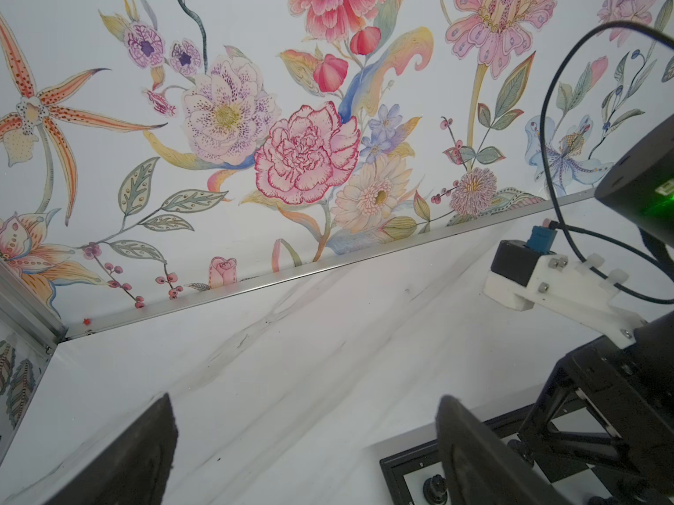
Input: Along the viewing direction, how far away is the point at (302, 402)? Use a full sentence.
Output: From the viewpoint of this photo, the point at (302, 402) is 32.8 cm away.
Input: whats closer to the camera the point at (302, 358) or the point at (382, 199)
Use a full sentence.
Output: In the comparison between the point at (302, 358) and the point at (382, 199), the closer to the camera is the point at (302, 358).
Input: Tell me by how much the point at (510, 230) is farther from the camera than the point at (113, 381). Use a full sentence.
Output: The range offset of the point at (510, 230) beyond the point at (113, 381) is 16.6 cm.
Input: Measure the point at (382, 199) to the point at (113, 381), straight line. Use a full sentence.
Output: The point at (382, 199) and the point at (113, 381) sit about 45.2 cm from each other.
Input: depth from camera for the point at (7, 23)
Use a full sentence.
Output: The point at (7, 23) has a depth from the camera of 24.1 cm.
